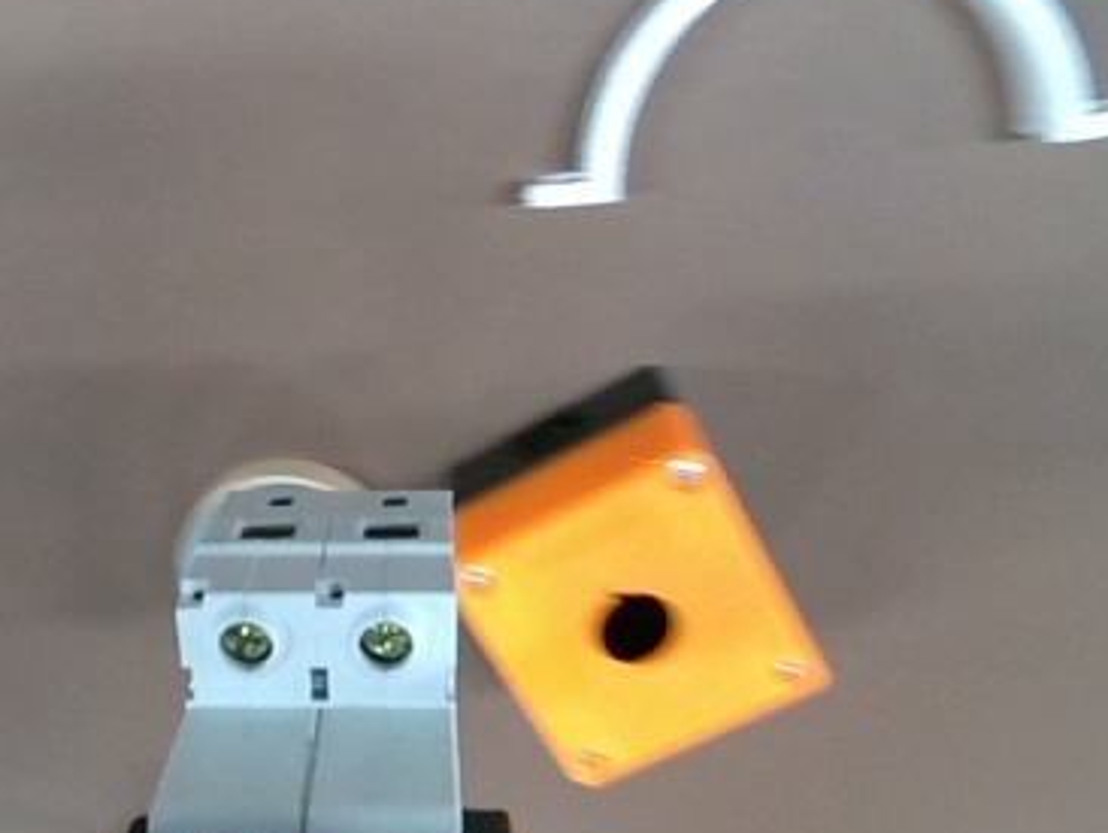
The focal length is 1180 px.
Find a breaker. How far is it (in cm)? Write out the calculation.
Position in the image: (310, 792)
Edges: (149, 820), (461, 820)
Span in pixels = 461 - 149 = 312 px
Physical span ≈ 3.5 cm
Depth = focal length * physical span / span in pixels = 1180 * 3.5 / 312 = 13.2 cm
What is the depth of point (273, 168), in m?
0.319
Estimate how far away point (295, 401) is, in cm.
34.5
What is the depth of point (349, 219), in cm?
32.3
